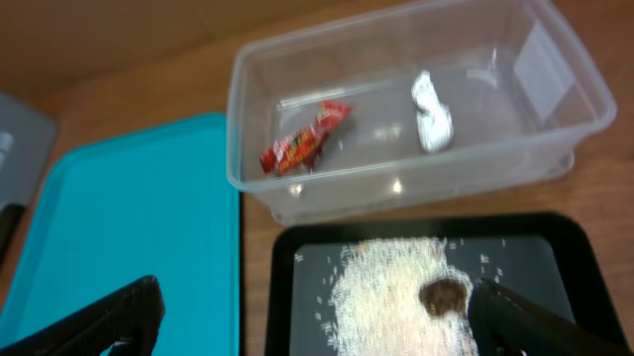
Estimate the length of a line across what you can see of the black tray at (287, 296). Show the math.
True span ≈ 27.6 cm
Edge pixels: (270, 283), (604, 283)
Span in pixels = 604 - 270 = 334 px
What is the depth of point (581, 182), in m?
0.313
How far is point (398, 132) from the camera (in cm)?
38.5
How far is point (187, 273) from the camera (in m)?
0.367
